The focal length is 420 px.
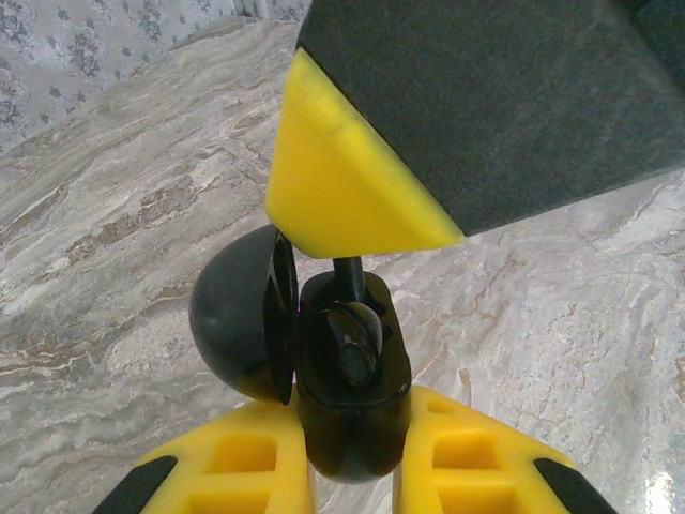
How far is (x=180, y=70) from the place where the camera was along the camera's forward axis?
21.42 inches

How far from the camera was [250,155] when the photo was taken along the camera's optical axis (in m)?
0.404

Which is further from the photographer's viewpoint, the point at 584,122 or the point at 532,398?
the point at 532,398

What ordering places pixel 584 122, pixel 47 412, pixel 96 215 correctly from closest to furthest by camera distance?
1. pixel 584 122
2. pixel 47 412
3. pixel 96 215

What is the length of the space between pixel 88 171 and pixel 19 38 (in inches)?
7.41

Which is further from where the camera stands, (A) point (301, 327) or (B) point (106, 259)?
(B) point (106, 259)

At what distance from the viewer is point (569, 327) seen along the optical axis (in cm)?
25.9

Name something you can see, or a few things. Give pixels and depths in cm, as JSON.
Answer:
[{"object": "lid", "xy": [241, 321], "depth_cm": 6.5}, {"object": "black charging case", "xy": [369, 418], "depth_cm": 6.5}, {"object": "black earbud", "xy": [352, 343], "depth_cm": 6.9}]

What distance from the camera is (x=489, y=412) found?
0.228 metres

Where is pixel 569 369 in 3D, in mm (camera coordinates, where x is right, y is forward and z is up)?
(128, 240, -65)

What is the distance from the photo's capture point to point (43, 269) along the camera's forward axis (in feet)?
1.058

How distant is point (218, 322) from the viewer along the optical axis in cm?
6.6

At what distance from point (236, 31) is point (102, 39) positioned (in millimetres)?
182

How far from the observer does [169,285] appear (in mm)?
303

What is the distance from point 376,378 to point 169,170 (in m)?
0.385

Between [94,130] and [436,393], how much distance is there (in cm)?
50.6

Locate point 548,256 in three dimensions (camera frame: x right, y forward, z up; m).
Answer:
(0.143, 0.297, 0.001)

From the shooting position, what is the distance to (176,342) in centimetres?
27.1
